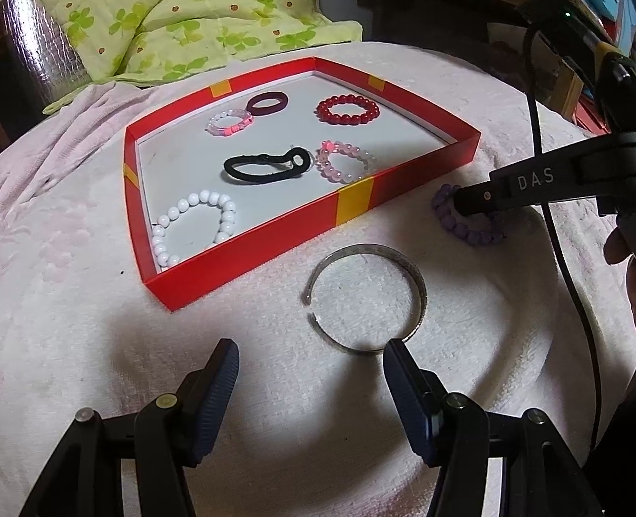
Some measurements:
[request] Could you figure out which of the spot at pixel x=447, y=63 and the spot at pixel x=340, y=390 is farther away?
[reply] the spot at pixel x=447, y=63
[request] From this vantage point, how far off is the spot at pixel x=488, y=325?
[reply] 135 millimeters
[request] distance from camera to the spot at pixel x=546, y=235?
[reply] 165 millimeters
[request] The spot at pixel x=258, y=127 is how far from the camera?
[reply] 259 millimeters
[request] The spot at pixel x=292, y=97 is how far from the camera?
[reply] 298 millimeters
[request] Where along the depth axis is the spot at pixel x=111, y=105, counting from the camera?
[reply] 354 millimeters
